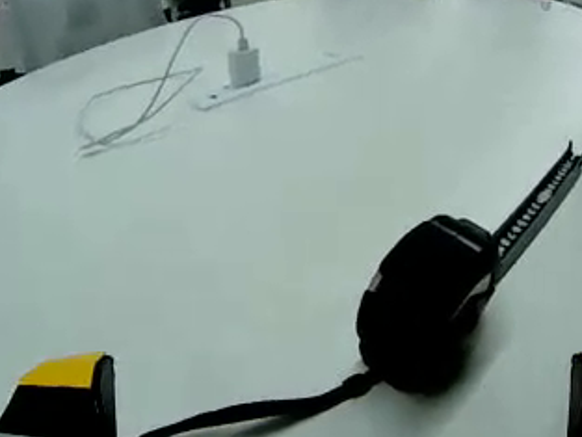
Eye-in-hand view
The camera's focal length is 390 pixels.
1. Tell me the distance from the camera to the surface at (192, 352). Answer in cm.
24.0 cm
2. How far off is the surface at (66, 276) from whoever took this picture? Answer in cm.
29.4 cm
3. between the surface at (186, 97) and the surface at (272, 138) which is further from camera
the surface at (186, 97)
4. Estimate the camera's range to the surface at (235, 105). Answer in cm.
51.3 cm
